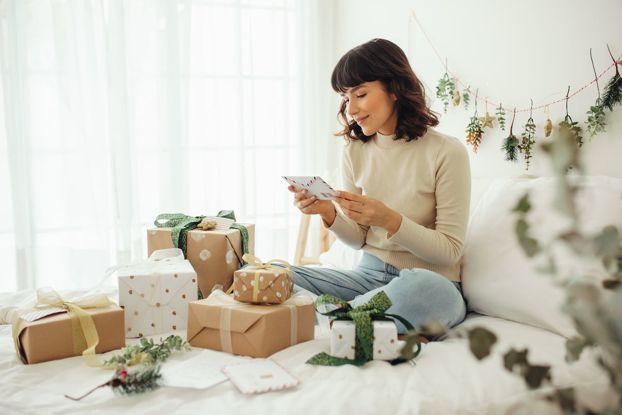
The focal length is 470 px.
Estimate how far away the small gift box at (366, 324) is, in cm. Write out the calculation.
Edges: (306, 361), (414, 358)
Physical size ≈ 23.2 cm
Apparent size = sqrt((414 - 306)^2 + (361 - 358)^2) = 108 px
Depth = focal length * physical size / apparent size = 470 * 23.2 / 108 = 101.0 cm
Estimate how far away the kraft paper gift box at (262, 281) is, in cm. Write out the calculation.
Edges: (232, 284), (293, 284)
Physical size ≈ 14.5 cm
Apparent size = 293 - 232 = 61 px
Depth = focal length * physical size / apparent size = 470 * 14.5 / 61 = 111.7 cm
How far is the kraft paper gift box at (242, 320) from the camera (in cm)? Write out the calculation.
Edges: (187, 321), (314, 325)
Physical size ≈ 29.5 cm
Apparent size = sqrt((314 - 187)^2 + (325 - 321)^2) = 127 px
Depth = focal length * physical size / apparent size = 470 * 29.5 / 127 = 109.2 cm
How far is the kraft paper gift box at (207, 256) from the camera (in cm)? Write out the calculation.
Edges: (147, 252), (254, 248)
Physical size ≈ 32.9 cm
Apparent size = sqrt((254 - 147)^2 + (252 - 248)^2) = 107 px
Depth = focal length * physical size / apparent size = 470 * 32.9 / 107 = 144.5 cm
